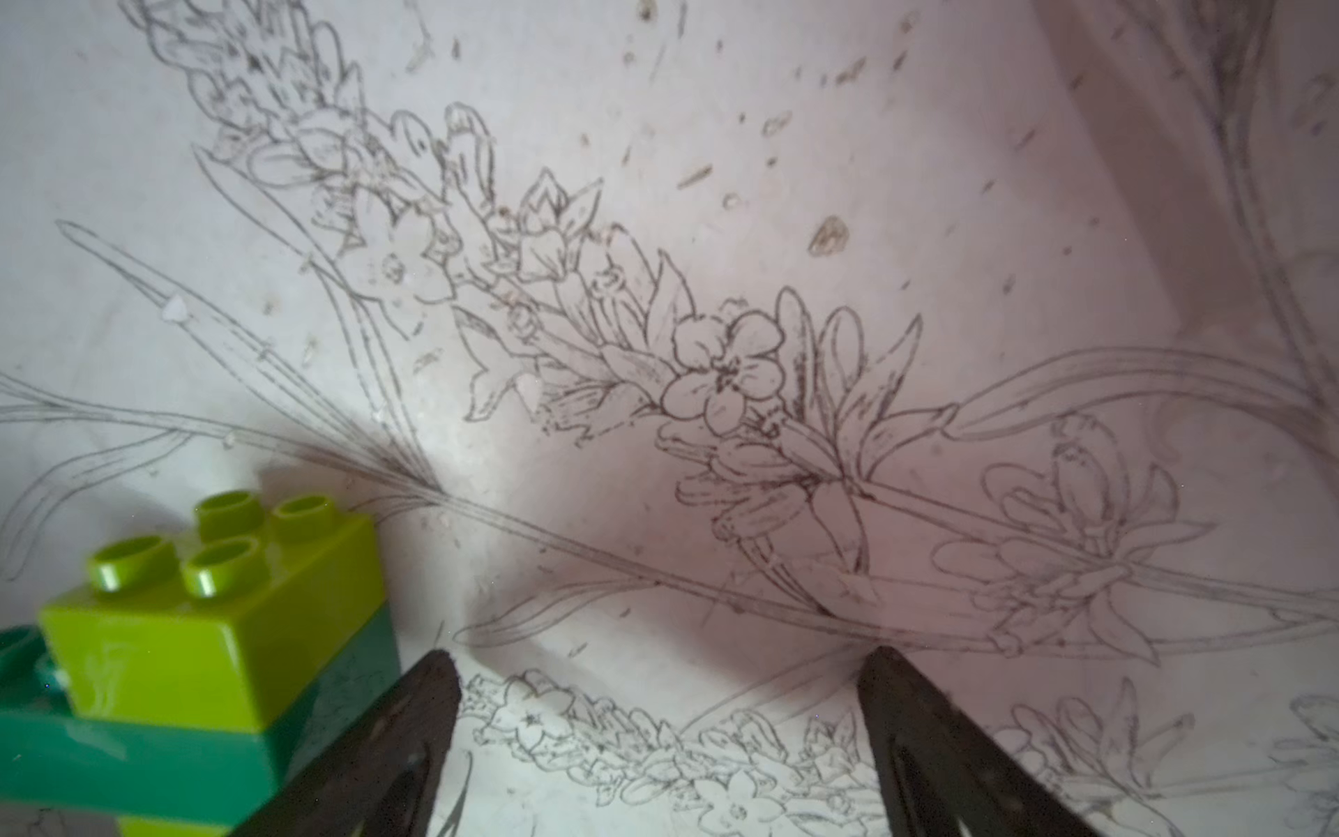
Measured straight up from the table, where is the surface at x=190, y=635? 1.2 inches
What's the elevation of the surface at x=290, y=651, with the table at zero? 0.9 inches
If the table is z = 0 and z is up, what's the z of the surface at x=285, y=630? 0.9 inches
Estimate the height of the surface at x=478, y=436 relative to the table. 0.0 inches
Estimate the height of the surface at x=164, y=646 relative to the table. 1.2 inches
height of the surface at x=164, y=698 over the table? 1.2 inches
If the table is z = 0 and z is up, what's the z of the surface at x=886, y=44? 0.0 inches
